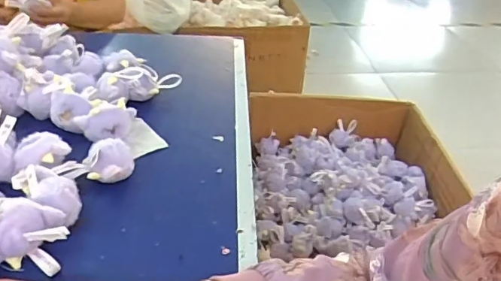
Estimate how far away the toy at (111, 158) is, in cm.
54.3
